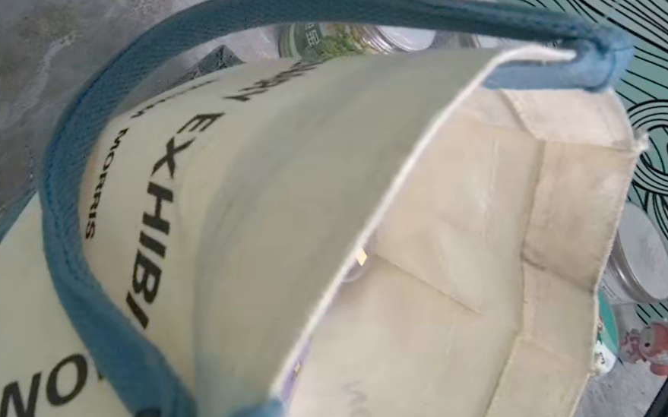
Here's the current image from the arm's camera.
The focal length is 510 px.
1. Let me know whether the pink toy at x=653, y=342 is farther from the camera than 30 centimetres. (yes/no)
Yes.
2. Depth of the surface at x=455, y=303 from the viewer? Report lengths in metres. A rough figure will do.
0.32
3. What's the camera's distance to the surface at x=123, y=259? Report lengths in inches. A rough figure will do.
5
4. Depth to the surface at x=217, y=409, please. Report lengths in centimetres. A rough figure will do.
9
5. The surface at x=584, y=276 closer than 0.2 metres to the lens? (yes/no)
No.
